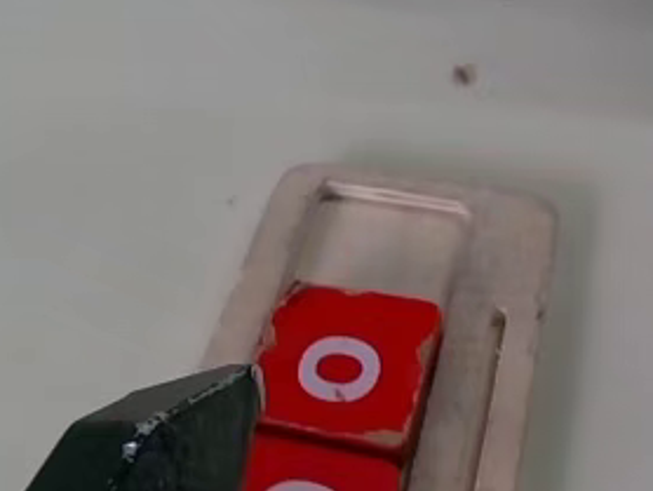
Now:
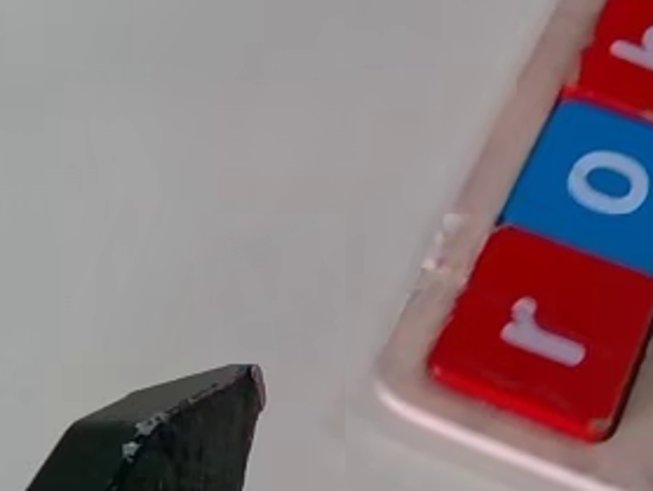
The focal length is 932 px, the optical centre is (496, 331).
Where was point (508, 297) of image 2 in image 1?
out of view
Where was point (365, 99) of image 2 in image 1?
out of view
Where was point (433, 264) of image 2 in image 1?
out of view
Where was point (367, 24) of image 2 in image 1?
out of view
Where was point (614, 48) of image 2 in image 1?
out of view
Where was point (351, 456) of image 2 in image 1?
out of view
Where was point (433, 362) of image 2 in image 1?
out of view
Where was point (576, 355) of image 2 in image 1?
out of view
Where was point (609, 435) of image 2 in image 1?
out of view
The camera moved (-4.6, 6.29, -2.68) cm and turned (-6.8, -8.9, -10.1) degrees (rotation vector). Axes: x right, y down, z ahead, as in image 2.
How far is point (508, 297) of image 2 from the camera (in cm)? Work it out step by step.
Match in image 1: out of view, so can't triangulate
Depth by eye ≈ 15.3 cm
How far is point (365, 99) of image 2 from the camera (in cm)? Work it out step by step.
Match in image 1: out of view, so can't triangulate
Depth by eye ≈ 18.2 cm
